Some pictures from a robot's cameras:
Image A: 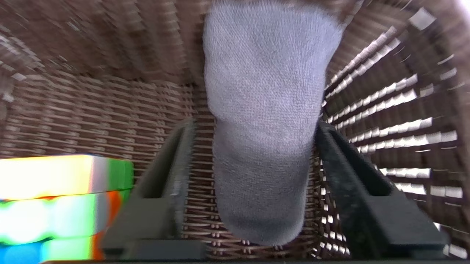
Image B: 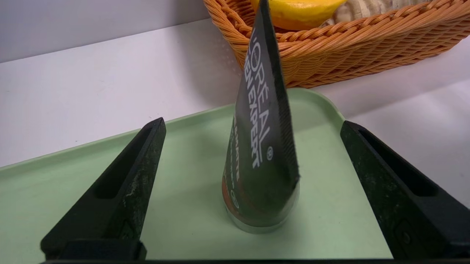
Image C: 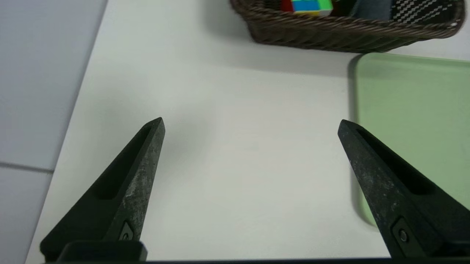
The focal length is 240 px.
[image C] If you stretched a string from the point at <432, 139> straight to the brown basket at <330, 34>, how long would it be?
216 mm
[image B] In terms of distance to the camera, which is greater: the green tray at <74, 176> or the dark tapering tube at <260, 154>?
the green tray
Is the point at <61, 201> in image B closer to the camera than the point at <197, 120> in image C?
yes
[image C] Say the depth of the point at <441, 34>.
288 mm
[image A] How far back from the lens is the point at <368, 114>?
147 mm
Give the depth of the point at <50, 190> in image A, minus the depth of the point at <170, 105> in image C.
-256 mm
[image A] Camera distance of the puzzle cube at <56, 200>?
105 mm
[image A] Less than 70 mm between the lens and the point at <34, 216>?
no
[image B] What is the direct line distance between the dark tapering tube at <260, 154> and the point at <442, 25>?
228 mm
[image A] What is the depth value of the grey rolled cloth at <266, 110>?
108 mm
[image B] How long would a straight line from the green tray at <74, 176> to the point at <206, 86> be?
145 mm
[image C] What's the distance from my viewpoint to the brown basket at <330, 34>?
330 mm
